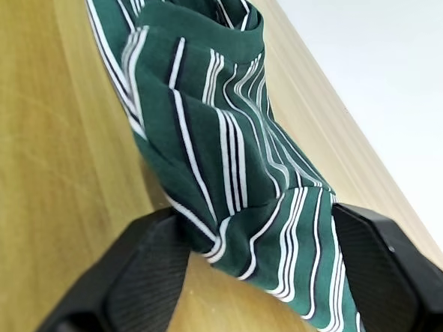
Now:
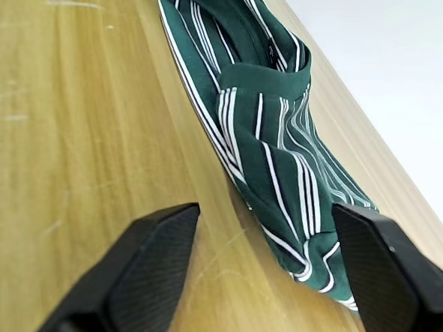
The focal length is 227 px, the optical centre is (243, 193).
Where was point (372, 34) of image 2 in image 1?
[337, 11]
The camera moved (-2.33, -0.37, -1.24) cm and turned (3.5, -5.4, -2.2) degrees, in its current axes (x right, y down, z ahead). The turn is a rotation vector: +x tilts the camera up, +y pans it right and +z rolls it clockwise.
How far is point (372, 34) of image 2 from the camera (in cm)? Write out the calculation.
Match in image 1: (337, 11)
Lens distortion: small
Corrected for the turn = (337, 11) rotated by (-3.5, 5.4, 2.2) degrees = (365, 29)
Disparity in x = 365 − 372 = -7 px, too small to triangulate
Depth by eye ≈ 53.2 cm
